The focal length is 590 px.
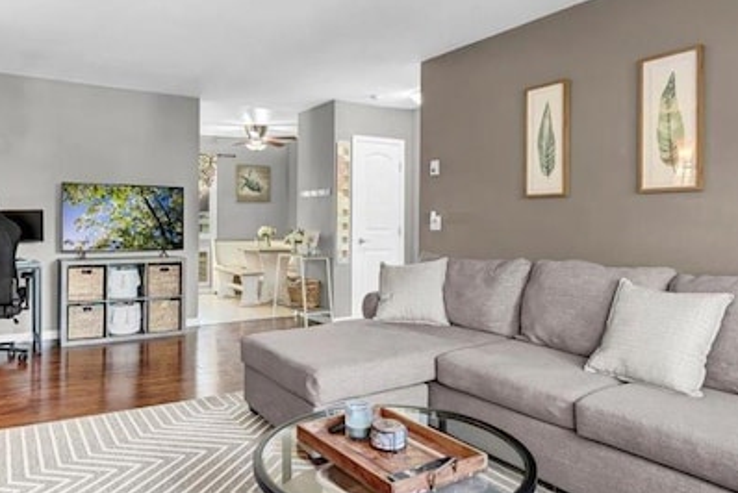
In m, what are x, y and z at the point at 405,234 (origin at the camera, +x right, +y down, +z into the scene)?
(0.42, -0.15, 6.90)

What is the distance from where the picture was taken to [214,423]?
327 centimetres

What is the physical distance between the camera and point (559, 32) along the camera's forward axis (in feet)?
11.7

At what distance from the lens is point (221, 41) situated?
13.5ft

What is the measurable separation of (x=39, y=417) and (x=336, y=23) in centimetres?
296

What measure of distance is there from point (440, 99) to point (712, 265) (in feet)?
7.59

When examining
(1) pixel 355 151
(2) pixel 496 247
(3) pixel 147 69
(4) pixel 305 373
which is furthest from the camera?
(1) pixel 355 151

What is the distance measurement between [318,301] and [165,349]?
6.57ft

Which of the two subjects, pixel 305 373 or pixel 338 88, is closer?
pixel 305 373

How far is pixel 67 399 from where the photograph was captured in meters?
3.69

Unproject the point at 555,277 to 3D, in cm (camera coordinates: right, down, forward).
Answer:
(98, 15, 317)

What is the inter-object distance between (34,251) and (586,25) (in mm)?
4880

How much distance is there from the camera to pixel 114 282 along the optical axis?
536cm

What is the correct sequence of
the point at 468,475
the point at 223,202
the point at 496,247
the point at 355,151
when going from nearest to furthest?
the point at 468,475, the point at 496,247, the point at 355,151, the point at 223,202

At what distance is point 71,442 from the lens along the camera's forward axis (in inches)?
118

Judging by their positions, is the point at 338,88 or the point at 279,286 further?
the point at 279,286

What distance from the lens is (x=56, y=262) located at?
535 cm

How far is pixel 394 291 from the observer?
376 centimetres

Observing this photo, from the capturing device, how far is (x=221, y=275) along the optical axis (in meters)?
8.99

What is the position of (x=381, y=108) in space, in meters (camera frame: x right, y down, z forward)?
(0.13, -1.57, 6.56)

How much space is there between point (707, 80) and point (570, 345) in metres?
1.44

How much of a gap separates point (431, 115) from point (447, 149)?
0.34 metres

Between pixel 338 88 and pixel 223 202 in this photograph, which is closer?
pixel 338 88
